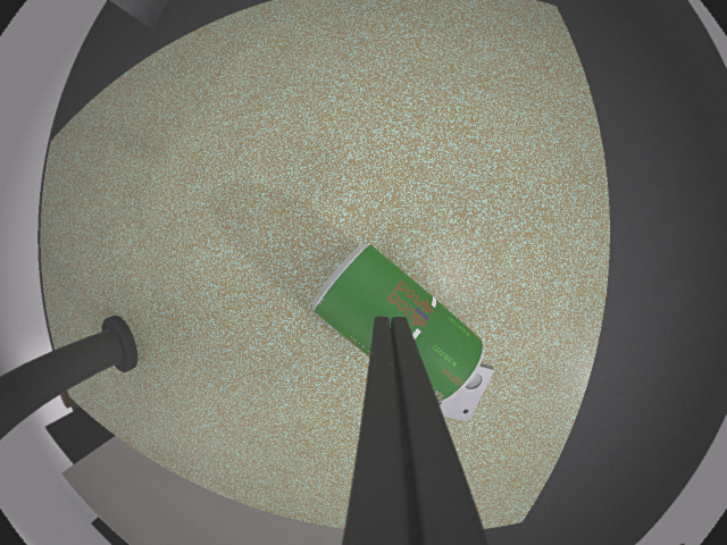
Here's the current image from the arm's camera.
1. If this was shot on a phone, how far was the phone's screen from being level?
10°.
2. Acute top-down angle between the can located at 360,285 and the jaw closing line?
39°.
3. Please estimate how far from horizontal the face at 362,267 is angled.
38°.
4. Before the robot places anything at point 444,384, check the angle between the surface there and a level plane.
8°.
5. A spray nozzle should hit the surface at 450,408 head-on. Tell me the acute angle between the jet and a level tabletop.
90°.
